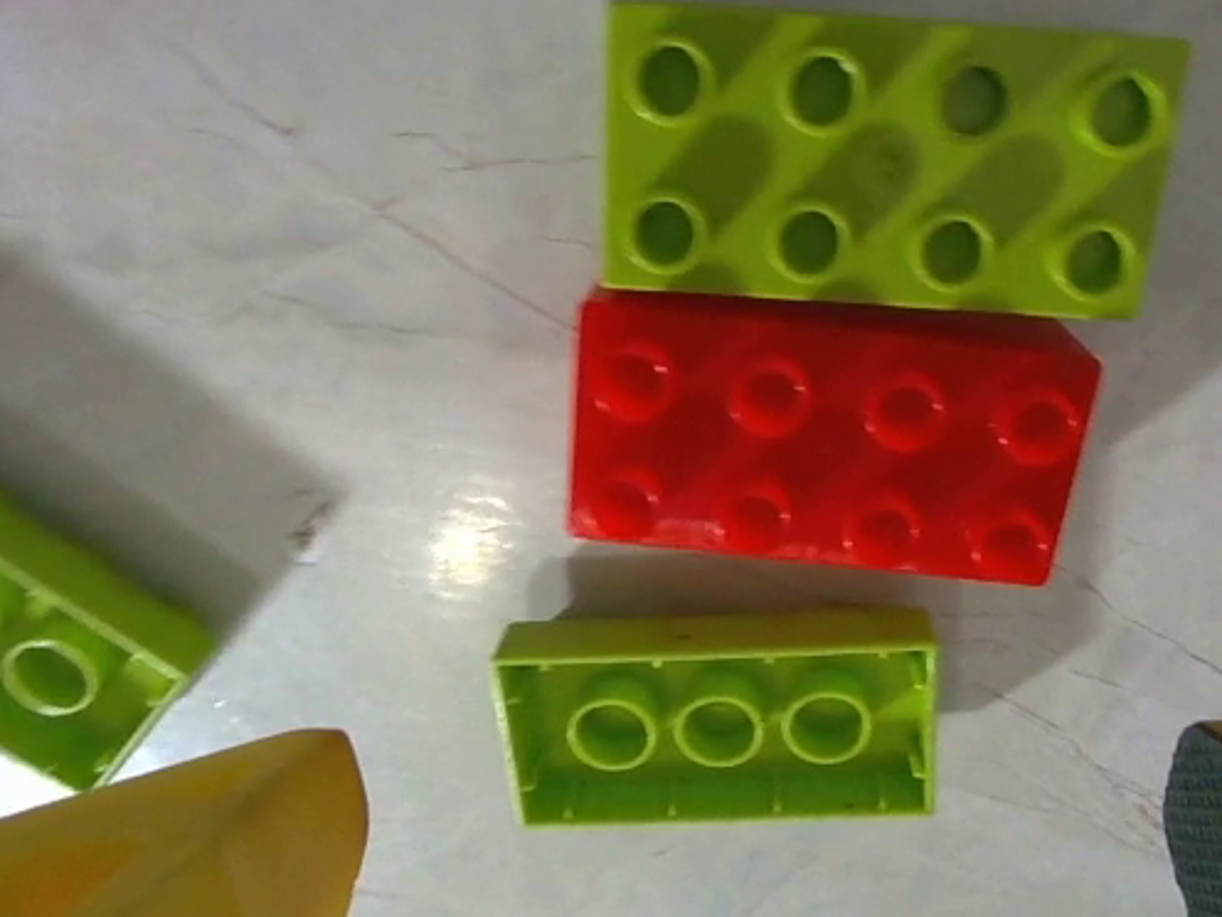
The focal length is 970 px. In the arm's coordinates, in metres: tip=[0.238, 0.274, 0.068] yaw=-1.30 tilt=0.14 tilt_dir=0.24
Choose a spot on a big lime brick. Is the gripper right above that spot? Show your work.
Big lime brick: pixel (893, 186)
Where the gripper would land: (763, 534)
Error right in the image ≈ 0.014 m
Error up in the image ≈ 0.052 m
Image right, in the arm's axes = (cos(yaw), sin(yaw)) = (cos(-1.30), sin(-1.30)) = (0.267, -0.964)
Image up, in the arm's axes = (-sin(yaw), cos(yaw)) = (0.964, 0.267)
Move = error right * image right + error up * image up = 0.014 * (0.267, -0.964) + 0.052 * (0.964, 0.267) = (0.054, 0.000) m
Target = tip + move = (0.238, 0.274) + (0.054, 0.000) = (0.292, 0.274) m
Length of the move = sqrt(0.054^2 + 0.000^2) = 0.054 m
Lined up (within 0.02 m)? 0.054 >= 0.02, so no
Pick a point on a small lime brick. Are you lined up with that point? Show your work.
Small lime brick: pixel (715, 718)
Where the gripper would land: (763, 534)
Error right in the image ≈ -0.007 m
Error up in the image ≈ -0.027 m
Image right, in the arm's axes = (cos(yaw), sin(yaw)) = (cos(-1.30), sin(-1.30)) = (0.267, -0.964)
Image up, in the arm's axes = (-sin(yaw), cos(yaw)) = (0.964, 0.267)
Move = error right * image right + error up * image up = -0.007 * (0.267, -0.964) + (-0.027) * (0.964, 0.267) = (-0.028, 0.000) m
Target = tip + move = (0.238, 0.274) + (-0.028, 0.000) = (0.210, 0.274) m
Length of the move = sqrt((-0.028)^2 + 0.000^2) = 0.028 m
Lined up (within 0.02 m)? 0.028 >= 0.02, so no
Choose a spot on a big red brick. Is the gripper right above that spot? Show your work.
Big red brick: pixel (833, 437)
Where the gripper would land: (763, 534)
Error right in the image ≈ 0.008 m
Error up in the image ≈ 0.023 m
Image right, in the arm's axes = (cos(yaw), sin(yaw)) = (cos(-1.30), sin(-1.30)) = (0.267, -0.964)
Image up, in the arm's axes = (-sin(yaw), cos(yaw)) = (0.964, 0.267)
Move = error right * image right + error up * image up = 0.008 * (0.267, -0.964) + 0.023 * (0.964, 0.267) = (0.024, -0.002) m
Target = tip + move = (0.238, 0.274) + (0.024, -0.002) = (0.262, 0.272) m
Length of the move = sqrt(0.024^2 + (-0.002)^2) = 0.024 m
Lined up (within 0.02 m)? 0.024 >= 0.02, so no
